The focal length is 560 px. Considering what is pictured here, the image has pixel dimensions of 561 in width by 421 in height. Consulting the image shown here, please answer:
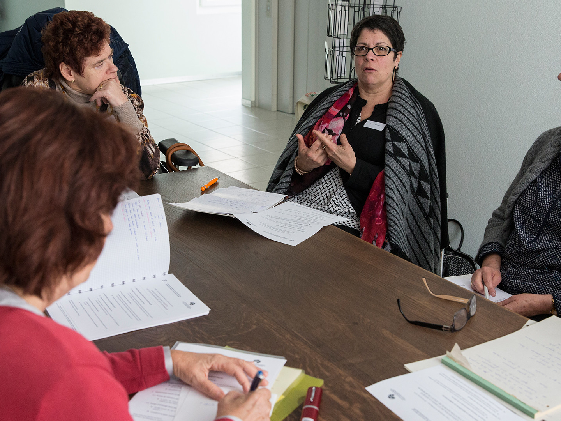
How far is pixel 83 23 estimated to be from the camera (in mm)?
2220

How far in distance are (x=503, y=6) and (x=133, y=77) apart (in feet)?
5.78

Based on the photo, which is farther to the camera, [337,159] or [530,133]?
[530,133]

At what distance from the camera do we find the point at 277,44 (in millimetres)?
6528

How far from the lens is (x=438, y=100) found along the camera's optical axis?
2.95 meters

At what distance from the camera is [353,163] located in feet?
7.02

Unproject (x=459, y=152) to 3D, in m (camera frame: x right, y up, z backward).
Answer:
(0.92, 0.30, -2.92)

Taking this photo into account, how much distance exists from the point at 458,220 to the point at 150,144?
5.48ft

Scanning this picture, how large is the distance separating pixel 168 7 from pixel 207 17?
26.3 inches

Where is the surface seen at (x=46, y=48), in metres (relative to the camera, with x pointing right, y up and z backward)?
(-0.96, 0.66, -2.26)

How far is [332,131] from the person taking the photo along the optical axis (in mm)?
2359

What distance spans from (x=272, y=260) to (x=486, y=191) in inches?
68.7

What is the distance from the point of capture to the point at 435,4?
2.83m

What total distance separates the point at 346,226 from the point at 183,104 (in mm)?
5520

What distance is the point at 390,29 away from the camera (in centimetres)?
231

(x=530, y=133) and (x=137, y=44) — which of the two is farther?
(x=137, y=44)

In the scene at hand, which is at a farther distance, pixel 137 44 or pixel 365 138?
pixel 137 44

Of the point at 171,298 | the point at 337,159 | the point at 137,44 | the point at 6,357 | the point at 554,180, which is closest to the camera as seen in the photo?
the point at 6,357

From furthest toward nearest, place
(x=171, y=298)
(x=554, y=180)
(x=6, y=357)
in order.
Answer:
(x=554, y=180) → (x=171, y=298) → (x=6, y=357)

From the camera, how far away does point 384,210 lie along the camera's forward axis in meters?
2.12

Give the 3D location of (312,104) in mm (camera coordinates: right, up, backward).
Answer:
(143, 480, -2548)

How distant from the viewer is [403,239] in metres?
2.12

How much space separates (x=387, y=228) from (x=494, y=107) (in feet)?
3.39
